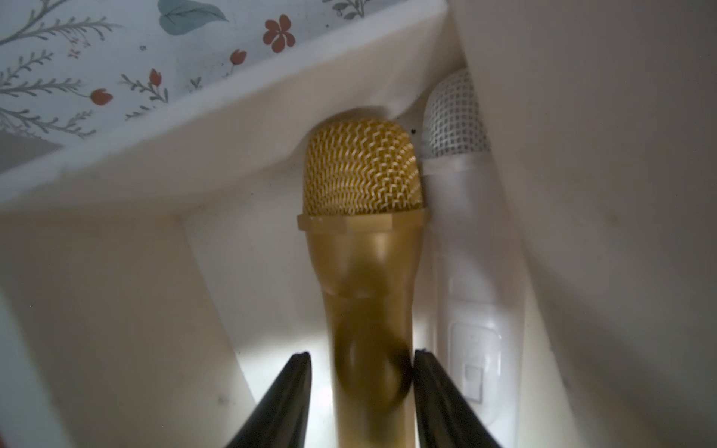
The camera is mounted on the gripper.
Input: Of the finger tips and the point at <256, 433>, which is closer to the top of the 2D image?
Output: The finger tips
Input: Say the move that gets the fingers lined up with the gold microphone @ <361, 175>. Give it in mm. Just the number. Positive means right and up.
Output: (+1, +65)
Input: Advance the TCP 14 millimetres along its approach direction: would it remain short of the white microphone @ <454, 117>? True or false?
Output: True
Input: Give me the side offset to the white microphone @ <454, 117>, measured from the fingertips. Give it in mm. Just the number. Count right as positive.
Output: +31
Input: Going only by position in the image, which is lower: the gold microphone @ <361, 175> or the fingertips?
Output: The fingertips
